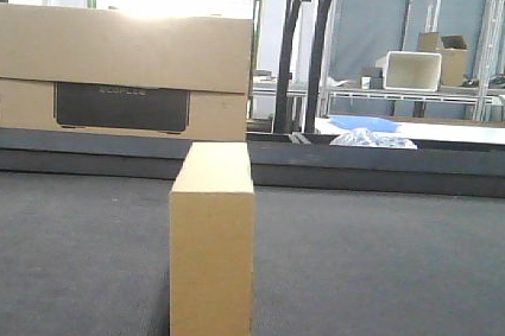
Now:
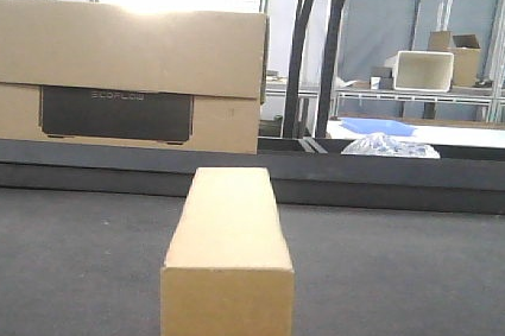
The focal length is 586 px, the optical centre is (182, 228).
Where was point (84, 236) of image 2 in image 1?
[96, 209]
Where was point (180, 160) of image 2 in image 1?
[177, 148]
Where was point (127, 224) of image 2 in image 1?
[132, 201]
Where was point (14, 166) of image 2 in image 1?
[31, 153]
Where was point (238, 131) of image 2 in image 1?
[228, 122]
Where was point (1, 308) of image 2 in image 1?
[33, 258]
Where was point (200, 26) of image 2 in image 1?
[195, 29]
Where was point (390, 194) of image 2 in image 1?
[362, 177]
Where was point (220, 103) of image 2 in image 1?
[213, 97]
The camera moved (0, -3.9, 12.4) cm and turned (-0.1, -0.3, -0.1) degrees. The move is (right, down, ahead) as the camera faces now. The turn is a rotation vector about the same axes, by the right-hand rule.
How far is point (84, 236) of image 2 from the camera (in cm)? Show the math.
Match in image 1: (96, 209)
Lens distortion: small
Without the rotation = (96, 209) rotated by (0.1, 0.3, 0.1) degrees = (99, 208)
Parallax in y = 208 - 236 = -28 px
Pixels from centre = 208 - 228 = -20 px
Depth = (focal length × move down - pixels from centre × move ahead) / parallax = (586 × (-3.9) - (-20) × 12.4) / (-28) = (-2285.4 - (-248)) / (-28) = -2037.4 / (-28) = 72.8 cm
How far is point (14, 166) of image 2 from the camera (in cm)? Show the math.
Match in image 1: (31, 153)
Lens distortion: small
Without the rotation = (31, 153) rotated by (0.1, 0.3, 0.1) degrees = (34, 152)
Parallax in x = 34 - 14 = 20 px
Pixels from centre = 34 - 182 = -148 px
Depth = (focal length × move right - pixels from centre × move ahead) / parallax = (586 × 0 - (-148) × 12.4) / 20 = (0 - (-1835.2)) / 20 = 1835.2 / 20 = 91.8 cm
